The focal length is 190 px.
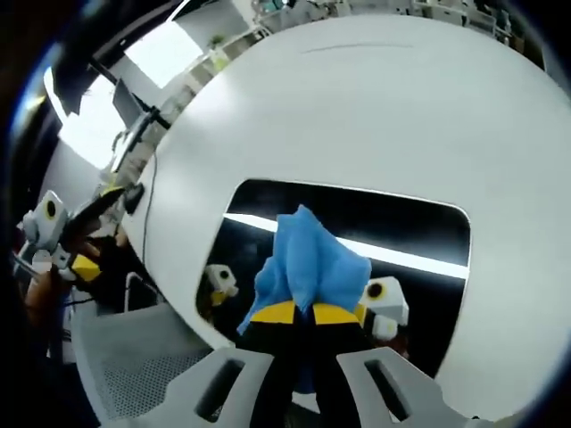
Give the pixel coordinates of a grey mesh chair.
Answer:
[134, 366]

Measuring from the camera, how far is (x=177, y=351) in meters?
0.148

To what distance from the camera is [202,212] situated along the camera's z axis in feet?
0.739

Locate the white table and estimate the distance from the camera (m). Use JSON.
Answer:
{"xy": [375, 116], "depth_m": 0.176}

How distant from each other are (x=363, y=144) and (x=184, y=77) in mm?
4079

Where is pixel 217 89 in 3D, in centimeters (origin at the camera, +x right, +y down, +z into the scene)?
(-24.6, -40.9, 46.1)

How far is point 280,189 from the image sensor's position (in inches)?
7.12

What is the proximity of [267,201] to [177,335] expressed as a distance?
20.5 centimetres

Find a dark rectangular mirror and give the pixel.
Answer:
(410, 227)

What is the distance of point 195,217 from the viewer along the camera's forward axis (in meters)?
0.228

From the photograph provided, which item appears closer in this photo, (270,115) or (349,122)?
(349,122)

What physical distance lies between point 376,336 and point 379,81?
0.301 metres

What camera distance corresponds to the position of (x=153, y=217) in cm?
29.7

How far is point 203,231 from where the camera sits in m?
0.210

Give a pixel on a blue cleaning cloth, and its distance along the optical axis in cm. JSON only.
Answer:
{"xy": [308, 259], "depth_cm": 11.7}

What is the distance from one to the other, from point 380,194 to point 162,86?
4.049m

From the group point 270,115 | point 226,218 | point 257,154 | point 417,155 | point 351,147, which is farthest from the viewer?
point 270,115

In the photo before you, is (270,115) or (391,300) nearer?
(391,300)

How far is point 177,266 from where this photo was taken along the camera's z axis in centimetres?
21.1

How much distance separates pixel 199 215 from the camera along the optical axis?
22.6 cm

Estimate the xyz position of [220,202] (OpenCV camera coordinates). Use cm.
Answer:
(-8.9, -1.8, 21.6)
